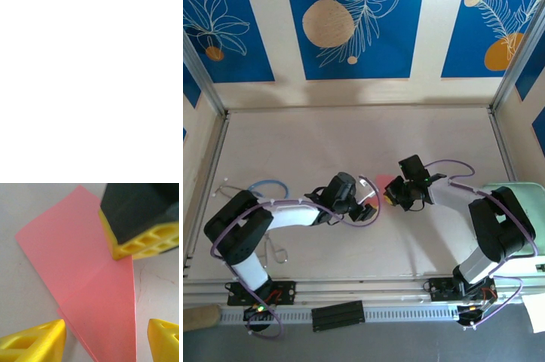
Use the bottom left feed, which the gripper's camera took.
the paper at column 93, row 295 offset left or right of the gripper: 0.013 m left.
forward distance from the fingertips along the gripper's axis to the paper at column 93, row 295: 0.052 m.
